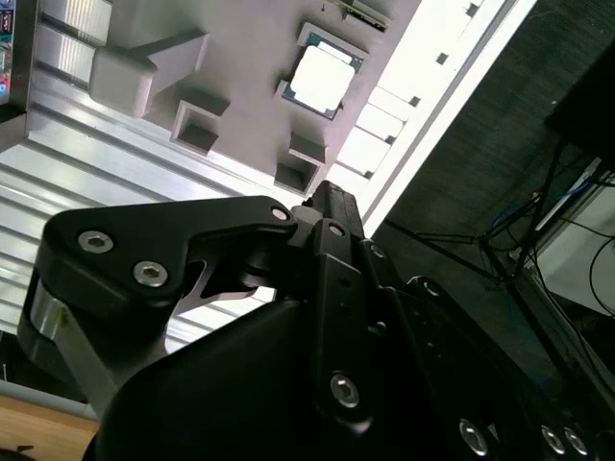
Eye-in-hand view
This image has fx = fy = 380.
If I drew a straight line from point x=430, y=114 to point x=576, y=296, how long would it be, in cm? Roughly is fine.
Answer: about 136 centimetres
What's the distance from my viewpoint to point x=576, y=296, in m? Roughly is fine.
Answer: about 1.35 metres
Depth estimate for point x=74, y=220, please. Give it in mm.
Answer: about 78 millimetres
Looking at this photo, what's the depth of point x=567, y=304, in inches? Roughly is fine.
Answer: about 56 inches
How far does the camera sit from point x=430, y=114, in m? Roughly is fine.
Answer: about 0.34 metres
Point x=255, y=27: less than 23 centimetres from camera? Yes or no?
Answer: no
